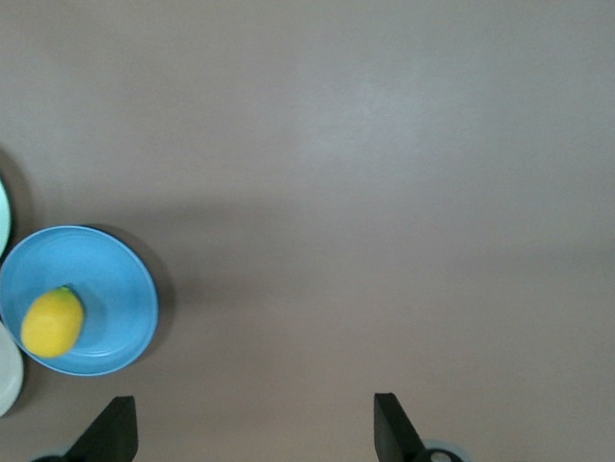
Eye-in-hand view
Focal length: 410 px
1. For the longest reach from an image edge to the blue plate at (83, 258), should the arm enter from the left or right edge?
right
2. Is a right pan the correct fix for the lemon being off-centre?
no
